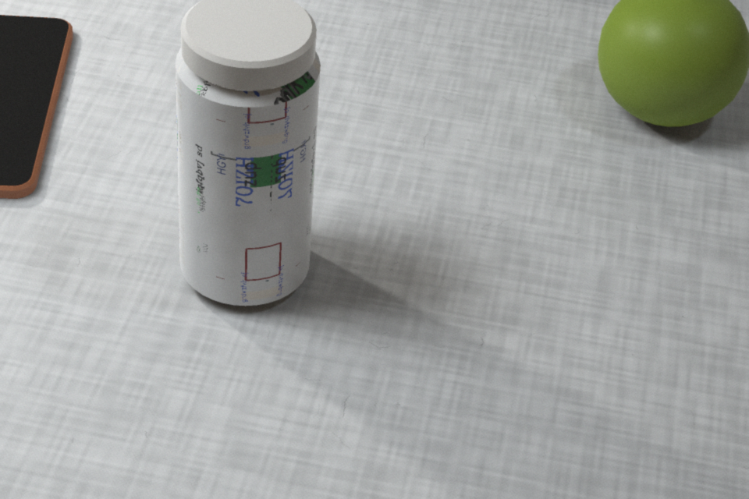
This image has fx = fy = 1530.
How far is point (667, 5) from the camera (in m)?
0.80
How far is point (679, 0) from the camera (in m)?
0.80
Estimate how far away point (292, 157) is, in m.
0.66
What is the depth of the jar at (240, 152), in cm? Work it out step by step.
True span ≈ 6.0 cm
Edges: (178, 152), (315, 152)
Span in the image = 315 − 178 = 137 px
Depth = focal length × true span ÷ span in the image = 1530 × 6.0 ÷ 137 = 67.0 cm
